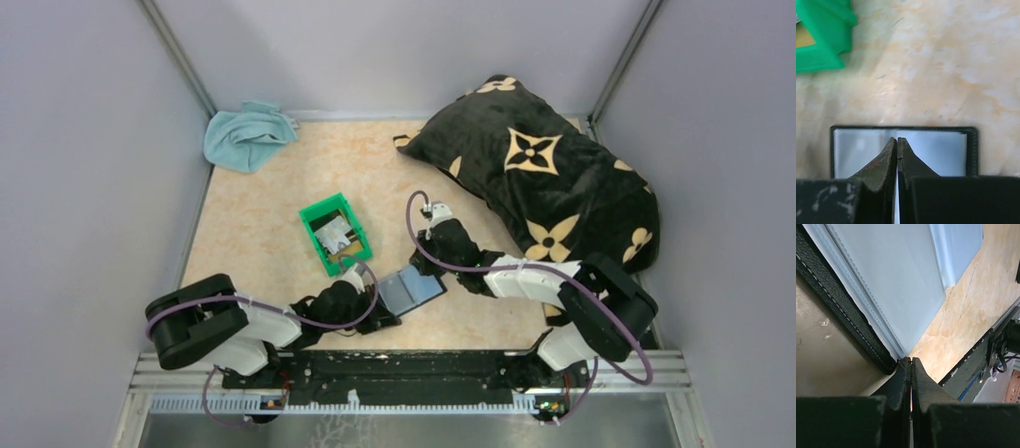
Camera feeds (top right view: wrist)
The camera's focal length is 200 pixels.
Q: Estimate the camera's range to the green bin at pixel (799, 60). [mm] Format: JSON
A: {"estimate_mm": 201}
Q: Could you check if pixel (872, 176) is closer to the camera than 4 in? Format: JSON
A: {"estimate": true}
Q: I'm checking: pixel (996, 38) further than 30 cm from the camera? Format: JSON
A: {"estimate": false}
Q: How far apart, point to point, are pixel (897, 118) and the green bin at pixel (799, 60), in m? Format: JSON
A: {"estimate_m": 0.115}
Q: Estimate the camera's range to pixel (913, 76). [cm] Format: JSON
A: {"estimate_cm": 19.5}
